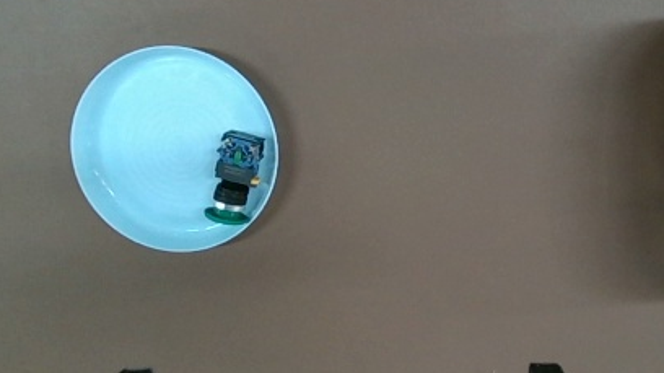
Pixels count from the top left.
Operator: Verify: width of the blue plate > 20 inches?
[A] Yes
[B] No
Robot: [B] No
